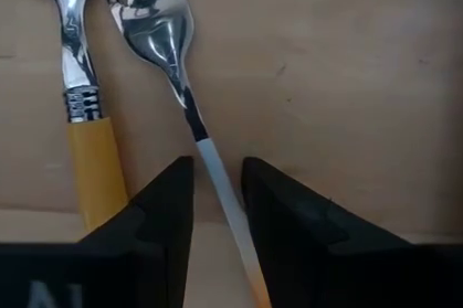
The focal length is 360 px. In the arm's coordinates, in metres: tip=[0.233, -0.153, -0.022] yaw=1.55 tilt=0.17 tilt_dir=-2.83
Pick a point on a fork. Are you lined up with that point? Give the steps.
Fork: at (165, 33)
Where the gripper would land: (223, 176)
Gap right in the picture ~ -0.016 m
Gap up in the picture ~ 0.043 m
Picture right, in the arm's axes = (cos(yaw), sin(yaw)) = (cos(1.55), sin(1.55)) = (0.021, 1.000)
Picture up, in the arm's axes = (-sin(yaw), cos(yaw)) = (-1.000, 0.021)
Move = gap right * picture right + gap up * picture up = -0.016 * (0.021, 1.000) + 0.043 * (-1.000, 0.021) = (-0.043, -0.015) m
Goal = tip + move = (0.233, -0.153) + (-0.043, -0.015) = (0.190, -0.168) m
Length of the move = sqrt((-0.043)**2 + (-0.015)**2) = 0.046 m
Lined up (within 0.02 m)? 0.046 >= 0.02, so no
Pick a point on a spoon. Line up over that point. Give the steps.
Spoon: at (73, 33)
Where the gripper would land: (223, 176)
Gap right in the picture ~ -0.041 m
Gap up in the picture ~ 0.043 m
Picture right, in the arm's axes = (cos(yaw), sin(yaw)) = (cos(1.55), sin(1.55)) = (0.021, 1.000)
Picture up, in the arm's axes = (-sin(yaw), cos(yaw)) = (-1.000, 0.021)
Move = gap right * picture right + gap up * picture up = -0.041 * (0.021, 1.000) + 0.043 * (-1.000, 0.021) = (-0.044, -0.040) m
Goal = tip + move = (0.233, -0.153) + (-0.044, -0.040) = (0.189, -0.193) m
Length of the move = sqrt((-0.044)**2 + (-0.040)**2) = 0.059 m
Lined up before the move (within 0.02 m)? 0.059 >= 0.02, so no
